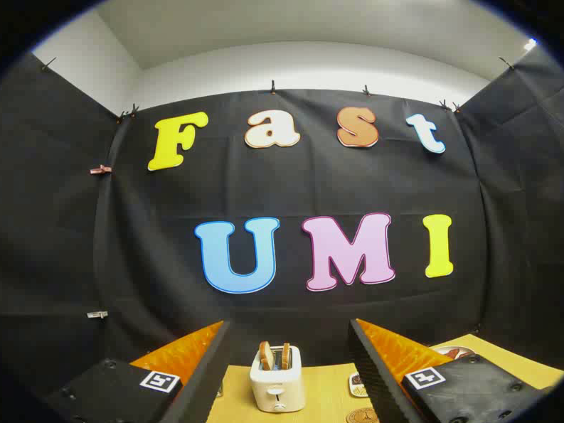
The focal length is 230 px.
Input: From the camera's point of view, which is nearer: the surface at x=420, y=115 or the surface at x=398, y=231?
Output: the surface at x=398, y=231
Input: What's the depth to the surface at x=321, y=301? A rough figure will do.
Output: 76 centimeters
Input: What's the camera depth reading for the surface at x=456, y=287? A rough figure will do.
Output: 78 centimeters
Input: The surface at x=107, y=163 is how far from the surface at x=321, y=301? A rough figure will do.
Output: 119 centimeters
